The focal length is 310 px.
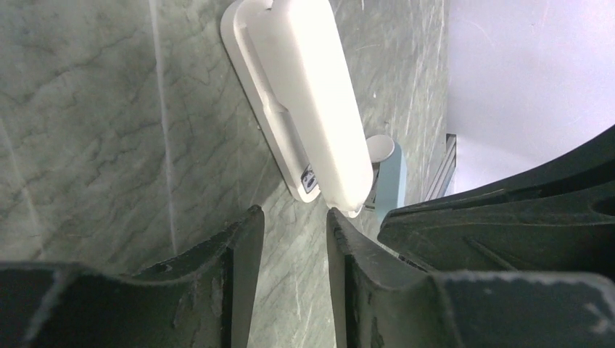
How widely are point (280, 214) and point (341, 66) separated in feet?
0.278

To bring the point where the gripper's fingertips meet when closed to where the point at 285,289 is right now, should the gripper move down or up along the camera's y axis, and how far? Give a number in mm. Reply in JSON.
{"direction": "down", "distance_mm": 50}

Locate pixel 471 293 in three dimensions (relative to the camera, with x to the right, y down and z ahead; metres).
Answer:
(0.017, 0.012, 0.032)

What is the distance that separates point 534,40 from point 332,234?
19.15 inches

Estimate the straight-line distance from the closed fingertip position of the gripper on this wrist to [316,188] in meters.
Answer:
0.033

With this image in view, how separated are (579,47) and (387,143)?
1.220ft

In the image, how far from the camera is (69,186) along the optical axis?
8.8 cm

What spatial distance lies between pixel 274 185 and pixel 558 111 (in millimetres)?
502

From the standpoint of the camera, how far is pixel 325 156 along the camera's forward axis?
0.136m

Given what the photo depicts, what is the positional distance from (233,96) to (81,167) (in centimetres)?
6.3

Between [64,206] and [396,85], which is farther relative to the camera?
[396,85]

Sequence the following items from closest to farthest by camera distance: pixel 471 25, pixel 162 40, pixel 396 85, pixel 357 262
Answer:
1. pixel 357 262
2. pixel 162 40
3. pixel 396 85
4. pixel 471 25

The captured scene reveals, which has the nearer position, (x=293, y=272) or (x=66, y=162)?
(x=66, y=162)

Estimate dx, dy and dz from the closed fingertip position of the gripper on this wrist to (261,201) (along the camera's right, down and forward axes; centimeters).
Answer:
(-1.7, -0.5, 0.8)

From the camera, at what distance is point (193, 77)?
0.380 ft

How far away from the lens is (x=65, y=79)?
0.084m

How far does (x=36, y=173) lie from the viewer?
8.2 cm

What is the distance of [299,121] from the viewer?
0.426 feet

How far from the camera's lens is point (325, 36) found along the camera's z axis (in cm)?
11.5

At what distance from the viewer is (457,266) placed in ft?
0.424

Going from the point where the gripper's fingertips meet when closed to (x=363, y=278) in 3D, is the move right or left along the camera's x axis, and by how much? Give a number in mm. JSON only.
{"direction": "right", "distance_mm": 18}

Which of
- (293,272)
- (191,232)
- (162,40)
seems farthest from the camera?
(293,272)

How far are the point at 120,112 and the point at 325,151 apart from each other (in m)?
0.076

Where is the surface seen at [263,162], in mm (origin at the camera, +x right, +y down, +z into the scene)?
(-21, -7, 155)

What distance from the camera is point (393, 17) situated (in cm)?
26.1

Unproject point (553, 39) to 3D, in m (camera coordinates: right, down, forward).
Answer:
(0.331, -0.183, 0.415)

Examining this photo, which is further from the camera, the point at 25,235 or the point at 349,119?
the point at 349,119
